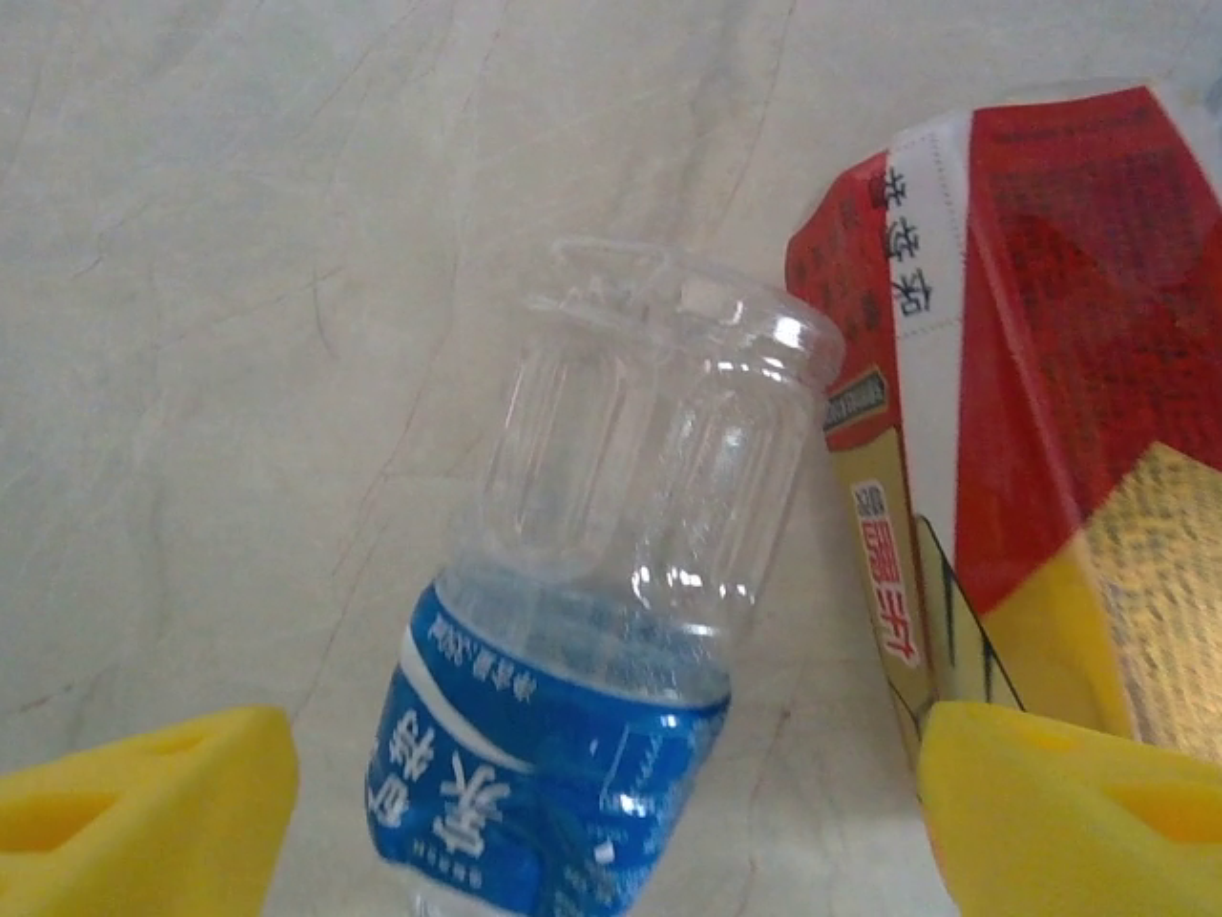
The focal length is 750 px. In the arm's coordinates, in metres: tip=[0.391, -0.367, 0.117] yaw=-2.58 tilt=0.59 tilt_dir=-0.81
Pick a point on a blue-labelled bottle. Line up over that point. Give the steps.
Blue-labelled bottle: pixel (558, 698)
Where the gripper would land: (629, 697)
Gap right in the picture ~ -0.011 m
Gap up in the picture ~ 0.000 m
Picture right, in the arm's axes = (cos(yaw), sin(yaw)) = (cos(-2.58), sin(-2.58)) = (-0.846, -0.533)
Picture up, in the arm's axes = (-sin(yaw), cos(yaw)) = (0.533, -0.846)
Move = gap right * picture right + gap up * picture up = -0.011 * (-0.846, -0.533) + 0.000 * (0.533, -0.846) = (0.009, 0.006) m
Target = tip + move = (0.391, -0.367) + (0.009, 0.006) = (0.400, -0.361) m
Distance to move = sqrt(0.009**2 + 0.006**2) = 0.011 m
Already lined up (within 0.02 m)? 0.011 < 0.02, so yes
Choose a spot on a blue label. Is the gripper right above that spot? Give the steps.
Blue label: pixel (531, 788)
Where the gripper would land: (629, 697)
Gap right in the picture ~ -0.016 m
Gap up in the picture ~ -0.015 m
Picture right, in the arm's axes = (cos(yaw), sin(yaw)) = (cos(-2.58), sin(-2.58)) = (-0.846, -0.533)
Picture up, in the arm's axes = (-sin(yaw), cos(yaw)) = (0.533, -0.846)
Move = gap right * picture right + gap up * picture up = -0.016 * (-0.846, -0.533) + (-0.015) * (0.533, -0.846) = (0.006, 0.021) m
Target = tip + move = (0.391, -0.367) + (0.006, 0.021) = (0.397, -0.346) m
Distance to move = sqrt(0.006**2 + 0.021**2) = 0.022 m
Lined up (within 0.02 m)? 0.022 >= 0.02, so no
